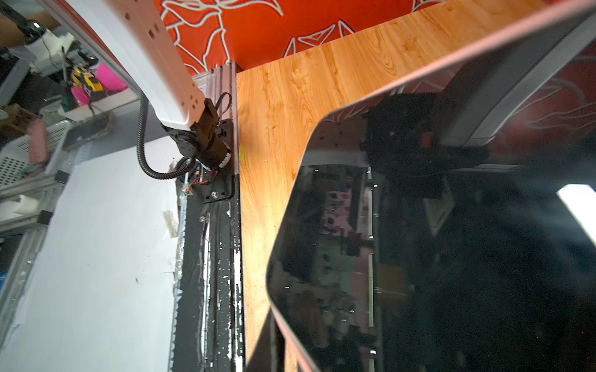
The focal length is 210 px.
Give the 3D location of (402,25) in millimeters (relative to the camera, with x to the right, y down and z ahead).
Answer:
(274, -356, 513)

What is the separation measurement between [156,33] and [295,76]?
0.341 metres

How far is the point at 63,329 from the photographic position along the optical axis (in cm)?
39.4

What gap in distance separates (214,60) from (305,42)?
0.269 m

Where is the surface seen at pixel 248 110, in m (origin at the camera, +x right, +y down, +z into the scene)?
(-0.107, -0.161, 0.518)

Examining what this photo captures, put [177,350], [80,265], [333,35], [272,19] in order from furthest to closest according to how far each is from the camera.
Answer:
[333,35] → [272,19] → [80,265] → [177,350]

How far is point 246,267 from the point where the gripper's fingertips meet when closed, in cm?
29.3

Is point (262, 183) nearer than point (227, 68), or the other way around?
point (262, 183)

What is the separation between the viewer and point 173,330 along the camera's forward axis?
0.347 meters

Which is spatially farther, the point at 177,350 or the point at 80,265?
the point at 80,265

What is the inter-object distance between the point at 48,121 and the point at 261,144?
86.4 centimetres

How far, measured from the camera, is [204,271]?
37.6 centimetres

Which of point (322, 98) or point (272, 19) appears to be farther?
point (272, 19)

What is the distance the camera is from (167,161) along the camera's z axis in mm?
511

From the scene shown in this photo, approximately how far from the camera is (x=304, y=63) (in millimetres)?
540

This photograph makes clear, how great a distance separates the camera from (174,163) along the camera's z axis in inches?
19.31

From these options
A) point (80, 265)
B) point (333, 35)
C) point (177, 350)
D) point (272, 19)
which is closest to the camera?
point (177, 350)

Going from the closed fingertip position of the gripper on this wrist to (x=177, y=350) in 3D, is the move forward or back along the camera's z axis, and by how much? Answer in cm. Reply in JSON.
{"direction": "forward", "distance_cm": 23.8}

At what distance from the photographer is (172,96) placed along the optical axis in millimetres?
290

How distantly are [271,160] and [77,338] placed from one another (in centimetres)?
46.9

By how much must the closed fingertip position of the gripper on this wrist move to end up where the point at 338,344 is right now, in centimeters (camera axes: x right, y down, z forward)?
(2.8, 3.6, 2.3)

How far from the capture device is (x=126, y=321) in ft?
1.220

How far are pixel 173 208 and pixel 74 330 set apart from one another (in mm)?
262

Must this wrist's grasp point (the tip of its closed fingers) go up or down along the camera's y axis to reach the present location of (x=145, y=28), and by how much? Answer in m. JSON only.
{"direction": "up", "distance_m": 0.206}

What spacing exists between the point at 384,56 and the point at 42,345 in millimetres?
887

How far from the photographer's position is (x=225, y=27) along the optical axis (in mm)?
540

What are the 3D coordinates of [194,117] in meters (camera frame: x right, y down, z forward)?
(-0.158, -0.096, 0.340)
